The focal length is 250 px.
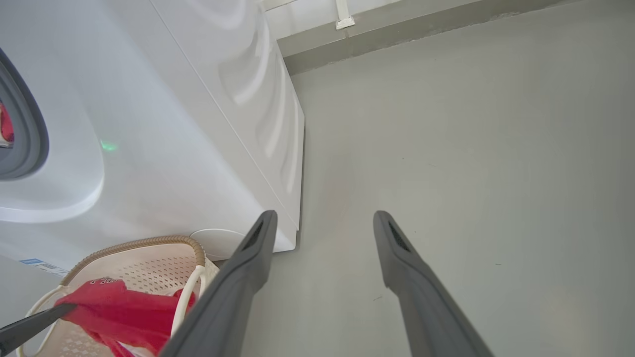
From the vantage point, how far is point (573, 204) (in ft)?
1.13

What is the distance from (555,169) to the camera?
384mm

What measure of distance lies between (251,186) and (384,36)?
2.439ft

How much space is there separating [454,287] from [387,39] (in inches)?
30.10

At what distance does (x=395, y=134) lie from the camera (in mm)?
547

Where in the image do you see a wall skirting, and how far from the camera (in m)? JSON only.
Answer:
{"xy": [397, 34], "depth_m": 0.785}

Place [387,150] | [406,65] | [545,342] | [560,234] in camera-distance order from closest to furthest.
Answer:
[545,342] < [560,234] < [387,150] < [406,65]

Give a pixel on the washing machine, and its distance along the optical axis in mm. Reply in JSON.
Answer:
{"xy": [173, 124], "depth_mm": 218}

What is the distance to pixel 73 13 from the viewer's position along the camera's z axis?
15.2 centimetres

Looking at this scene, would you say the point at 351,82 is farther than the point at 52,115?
Yes

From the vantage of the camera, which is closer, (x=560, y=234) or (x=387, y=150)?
(x=560, y=234)

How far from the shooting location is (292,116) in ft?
1.78

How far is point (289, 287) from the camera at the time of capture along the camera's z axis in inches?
15.54

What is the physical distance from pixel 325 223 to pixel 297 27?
0.78 m

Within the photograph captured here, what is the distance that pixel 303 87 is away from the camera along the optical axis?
803 millimetres

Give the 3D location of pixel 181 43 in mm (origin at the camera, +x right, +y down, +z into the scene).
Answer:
(-118, -119, 214)

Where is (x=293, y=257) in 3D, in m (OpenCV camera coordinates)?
(-0.037, 0.138, 0.426)

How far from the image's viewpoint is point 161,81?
0.19 metres

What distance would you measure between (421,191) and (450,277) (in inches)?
5.90
